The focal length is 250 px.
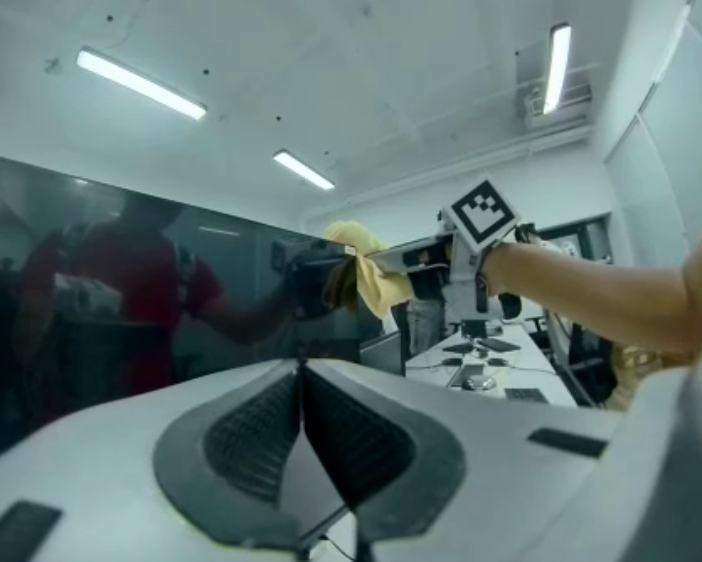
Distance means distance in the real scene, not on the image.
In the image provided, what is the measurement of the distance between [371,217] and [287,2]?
3338 mm

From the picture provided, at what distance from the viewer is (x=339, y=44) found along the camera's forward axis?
1831 millimetres

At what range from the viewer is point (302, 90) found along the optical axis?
2.332 meters

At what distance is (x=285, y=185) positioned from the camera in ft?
13.865

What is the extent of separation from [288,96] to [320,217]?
8.255 feet

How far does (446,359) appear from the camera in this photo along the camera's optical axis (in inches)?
59.58

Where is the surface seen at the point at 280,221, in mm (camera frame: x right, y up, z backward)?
(-1286, 1088, -4444)

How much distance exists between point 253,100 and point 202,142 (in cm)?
98.4

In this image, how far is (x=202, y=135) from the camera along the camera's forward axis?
2564 millimetres

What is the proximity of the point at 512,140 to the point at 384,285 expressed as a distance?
4.305m

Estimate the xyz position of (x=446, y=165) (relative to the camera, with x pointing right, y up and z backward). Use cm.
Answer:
(155.0, 171.9, -367.8)

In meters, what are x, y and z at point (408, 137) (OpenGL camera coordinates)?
(0.936, 2.105, -3.457)

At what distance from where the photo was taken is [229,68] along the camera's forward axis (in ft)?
5.915

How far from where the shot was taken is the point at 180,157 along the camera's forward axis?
9.124ft

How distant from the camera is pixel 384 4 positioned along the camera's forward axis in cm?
147.2

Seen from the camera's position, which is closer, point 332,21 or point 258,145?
point 332,21

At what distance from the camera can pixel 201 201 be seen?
3078 mm

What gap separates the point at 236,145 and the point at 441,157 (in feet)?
10.398

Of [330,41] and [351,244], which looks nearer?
[351,244]

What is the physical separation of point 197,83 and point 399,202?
3.413 m

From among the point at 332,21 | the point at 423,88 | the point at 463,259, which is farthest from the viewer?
the point at 423,88

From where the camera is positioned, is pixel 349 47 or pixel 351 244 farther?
pixel 349 47

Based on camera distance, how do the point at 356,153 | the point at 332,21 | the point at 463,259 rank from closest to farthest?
the point at 463,259
the point at 332,21
the point at 356,153
